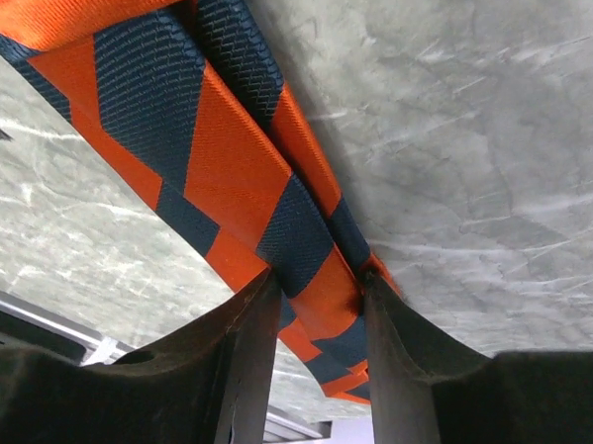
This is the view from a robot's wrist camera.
What's the range from the camera to the point at (373, 54)?
(A) 9 centimeters
(B) 6 centimeters
(C) 4 centimeters
(D) 3 centimeters
(A) 9 centimeters
Estimate the camera's range to the point at (447, 152).
(A) 10 centimeters
(B) 6 centimeters
(C) 2 centimeters
(D) 3 centimeters
(A) 10 centimeters
How far does the camera sit from the point at (328, 182)?
(A) 11 centimeters
(B) 6 centimeters
(A) 11 centimeters
Quick one: depth of the point at (379, 332)?
(A) 9 centimeters
(B) 19 centimeters
(A) 9 centimeters
Estimate the distance from the camera to the point at (500, 321).
(A) 9 centimeters
(B) 52 centimeters
(C) 29 centimeters
(D) 16 centimeters
(D) 16 centimeters
